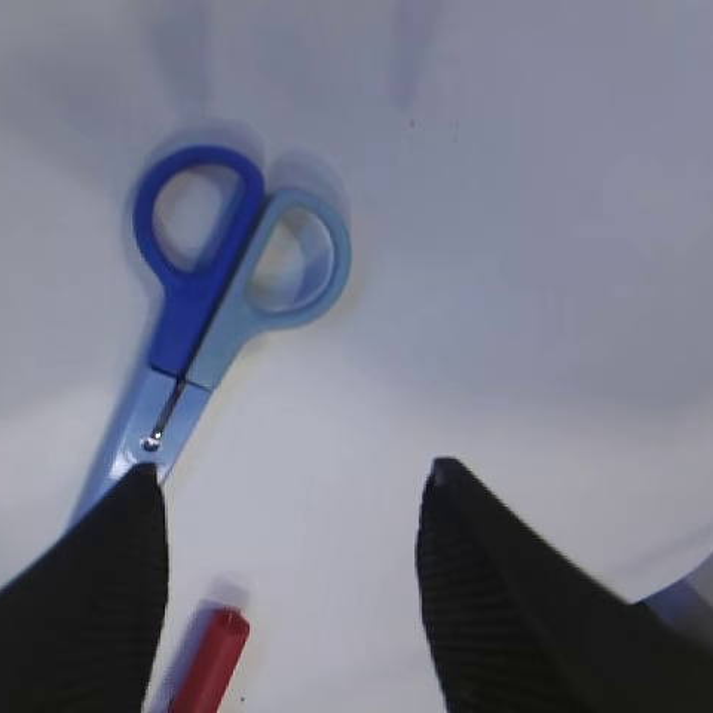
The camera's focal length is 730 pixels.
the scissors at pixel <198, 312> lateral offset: 2.1 centimetres left
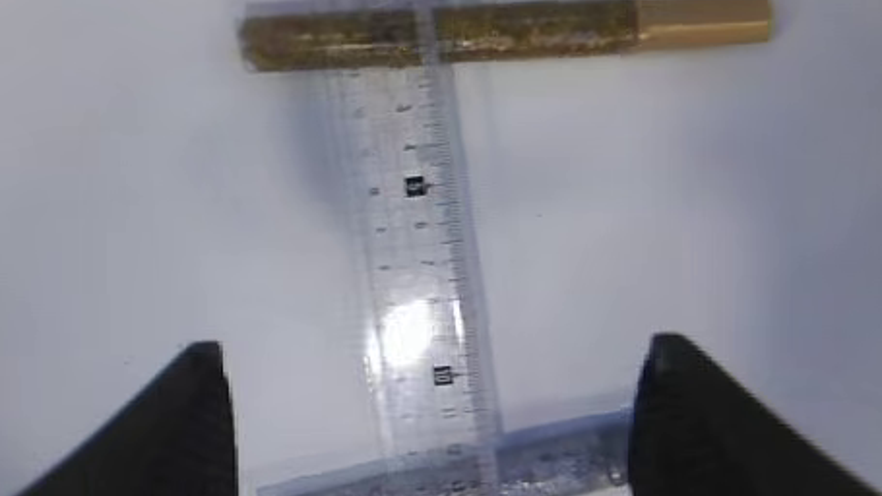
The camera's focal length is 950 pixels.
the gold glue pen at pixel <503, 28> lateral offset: 2.1 centimetres right
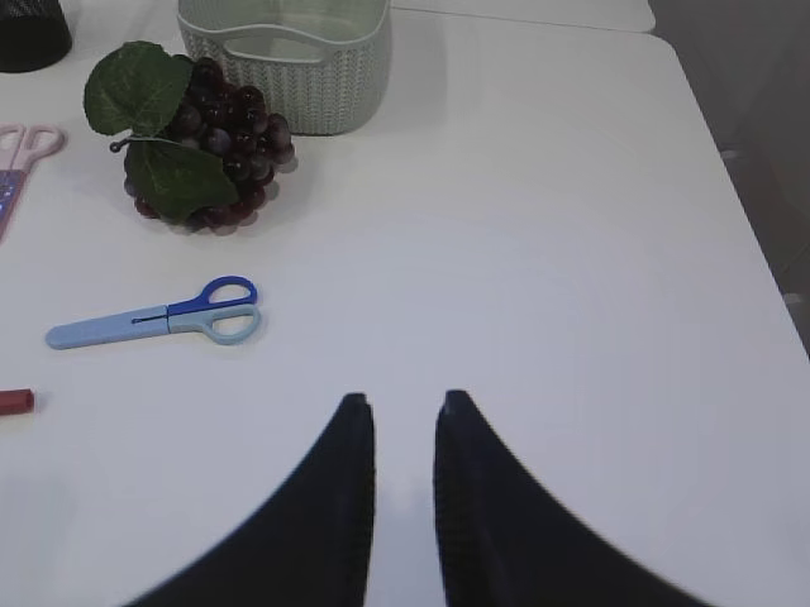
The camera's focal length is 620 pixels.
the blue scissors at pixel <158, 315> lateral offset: 14.6 centimetres left
